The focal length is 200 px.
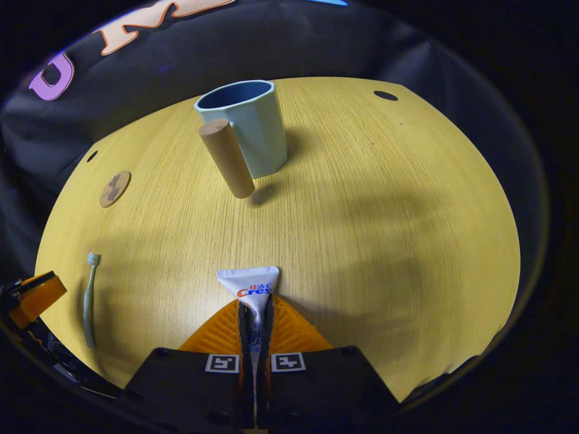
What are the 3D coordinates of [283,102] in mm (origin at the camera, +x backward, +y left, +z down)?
(-299, 1, -239)

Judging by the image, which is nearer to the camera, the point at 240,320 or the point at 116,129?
the point at 240,320

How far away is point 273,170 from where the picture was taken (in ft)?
0.68

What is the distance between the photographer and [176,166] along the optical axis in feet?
0.77

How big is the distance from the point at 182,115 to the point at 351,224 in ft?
1.38

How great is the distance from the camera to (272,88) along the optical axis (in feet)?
0.45

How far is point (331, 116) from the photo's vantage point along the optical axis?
0.858 feet

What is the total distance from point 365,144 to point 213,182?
0.655ft

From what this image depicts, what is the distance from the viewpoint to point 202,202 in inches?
7.82

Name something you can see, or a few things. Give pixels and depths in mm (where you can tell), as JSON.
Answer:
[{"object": "toothpaste tube", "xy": [251, 289], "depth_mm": 127}, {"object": "toothbrush", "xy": [89, 298]}]

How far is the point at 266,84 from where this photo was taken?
0.485 feet

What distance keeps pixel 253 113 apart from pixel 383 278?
188mm

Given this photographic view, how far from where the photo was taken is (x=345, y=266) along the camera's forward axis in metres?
0.15

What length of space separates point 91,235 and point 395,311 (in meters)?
0.42

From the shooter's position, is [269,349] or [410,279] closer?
[269,349]

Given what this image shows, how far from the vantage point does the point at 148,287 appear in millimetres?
150

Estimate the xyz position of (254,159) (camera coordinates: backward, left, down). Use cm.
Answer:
(-18.0, 3.3, -6.4)

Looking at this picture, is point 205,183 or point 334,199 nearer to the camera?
point 334,199
